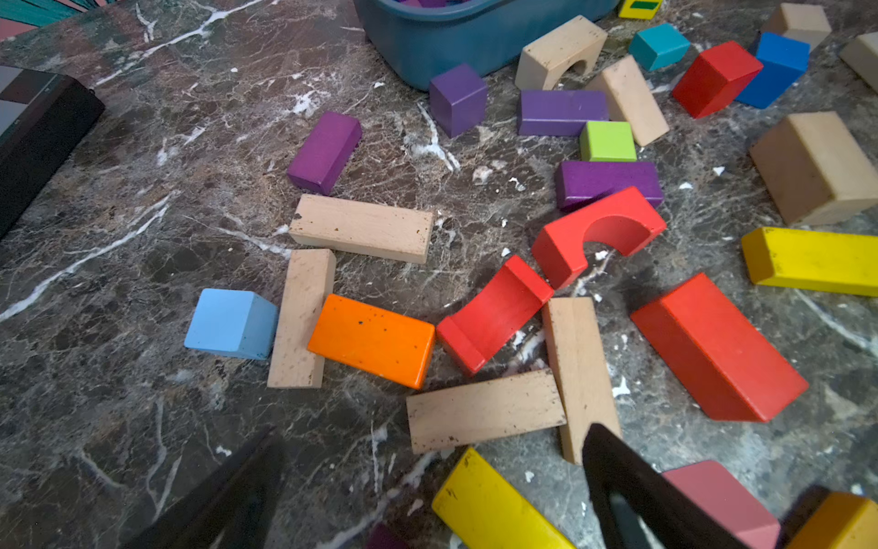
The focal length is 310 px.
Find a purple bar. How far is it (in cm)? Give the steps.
Position in the image: (315, 168)
Opposite edges: (304, 188), (345, 115)
Apparent size = √((345 − 304)² + (188 − 115)²) = 84 px
Physical size ≈ 6.1 cm
Depth = focal length × physical size ÷ apparent size = 310 × 6.1 ÷ 84 = 22.5 cm
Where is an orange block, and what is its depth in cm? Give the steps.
Position in the image: (376, 340)
Opposite edges: (318, 319), (430, 359)
Apparent size = √((430 − 318)² + (359 − 319)²) = 119 px
Physical size ≈ 6.0 cm
Depth = focal length × physical size ÷ apparent size = 310 × 6.0 ÷ 119 = 15.6 cm
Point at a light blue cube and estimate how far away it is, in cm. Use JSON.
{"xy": [233, 326], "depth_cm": 15.7}
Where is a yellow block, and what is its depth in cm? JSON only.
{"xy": [480, 506], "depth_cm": 13.6}
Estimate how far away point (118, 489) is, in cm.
15.8
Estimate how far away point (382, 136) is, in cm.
24.0
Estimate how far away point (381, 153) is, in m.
0.234
